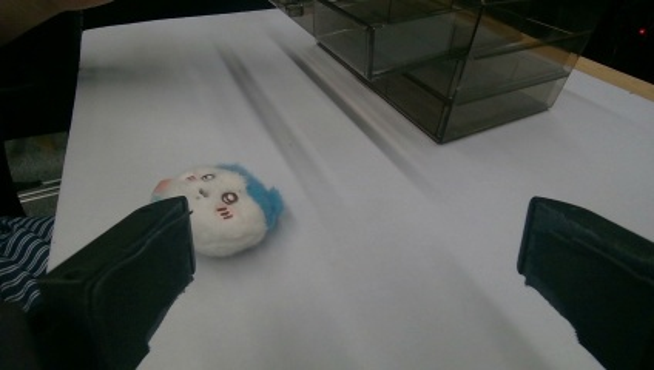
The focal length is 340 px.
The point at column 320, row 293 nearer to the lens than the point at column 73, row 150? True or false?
True.
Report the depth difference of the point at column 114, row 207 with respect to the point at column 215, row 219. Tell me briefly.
Roughly 4.5 centimetres.
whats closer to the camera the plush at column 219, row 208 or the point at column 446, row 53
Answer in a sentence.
That would be the plush at column 219, row 208.
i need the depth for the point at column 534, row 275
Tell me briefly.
8.4 centimetres, roughly.
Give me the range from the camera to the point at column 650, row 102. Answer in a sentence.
The point at column 650, row 102 sits about 32.3 centimetres away.
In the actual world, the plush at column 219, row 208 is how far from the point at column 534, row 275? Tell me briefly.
13.9 centimetres
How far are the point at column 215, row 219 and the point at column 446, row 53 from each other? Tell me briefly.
Roughly 17.6 centimetres.
